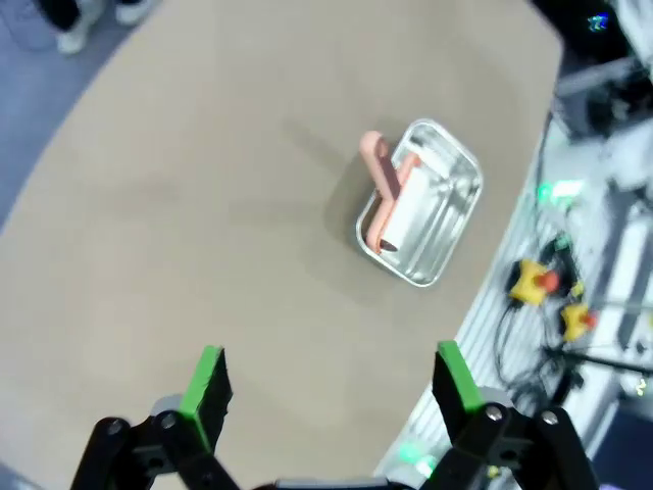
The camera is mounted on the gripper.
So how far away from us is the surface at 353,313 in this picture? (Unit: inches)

18.1 inches

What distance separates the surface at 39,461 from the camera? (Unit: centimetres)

31.9 centimetres

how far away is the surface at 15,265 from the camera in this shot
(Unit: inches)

12.6 inches

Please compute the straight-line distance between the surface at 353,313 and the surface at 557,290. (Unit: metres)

0.608 metres

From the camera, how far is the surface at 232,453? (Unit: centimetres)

40.9 centimetres

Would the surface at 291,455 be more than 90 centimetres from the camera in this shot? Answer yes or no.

no

